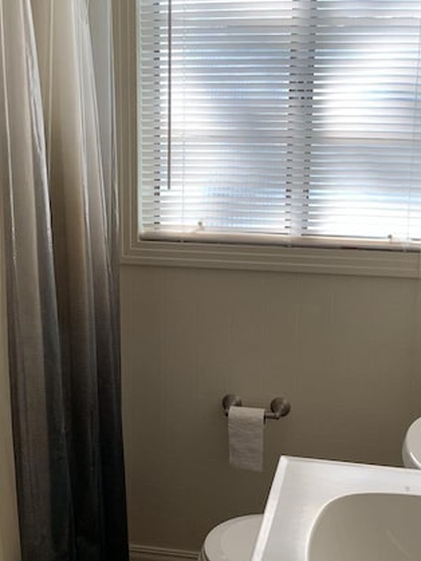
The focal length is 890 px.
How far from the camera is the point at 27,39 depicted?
219cm

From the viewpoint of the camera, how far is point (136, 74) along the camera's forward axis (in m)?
2.81

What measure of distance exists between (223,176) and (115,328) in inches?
23.1

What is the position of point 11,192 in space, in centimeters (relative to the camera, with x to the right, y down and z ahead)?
(-48, -21, 217)

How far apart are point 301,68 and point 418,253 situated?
66 centimetres

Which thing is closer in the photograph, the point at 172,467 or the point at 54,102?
the point at 54,102

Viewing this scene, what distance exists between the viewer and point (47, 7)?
7.60 feet

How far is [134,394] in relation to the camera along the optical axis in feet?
9.80

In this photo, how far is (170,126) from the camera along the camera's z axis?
2.83 meters

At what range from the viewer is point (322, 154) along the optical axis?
2.73 metres

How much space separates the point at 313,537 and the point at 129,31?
175 centimetres

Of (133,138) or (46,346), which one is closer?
(46,346)

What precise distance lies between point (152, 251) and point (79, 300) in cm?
45

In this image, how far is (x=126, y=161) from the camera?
113 inches

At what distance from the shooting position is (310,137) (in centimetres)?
272

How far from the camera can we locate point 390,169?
2.70 metres

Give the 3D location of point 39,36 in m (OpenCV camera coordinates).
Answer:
(-0.44, -0.63, 2.33)

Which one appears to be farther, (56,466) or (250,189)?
(250,189)

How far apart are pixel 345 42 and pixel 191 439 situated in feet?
4.47

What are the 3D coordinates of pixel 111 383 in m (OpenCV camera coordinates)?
(-0.29, 0.31, 2.67)

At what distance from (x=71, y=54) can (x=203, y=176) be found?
63 centimetres
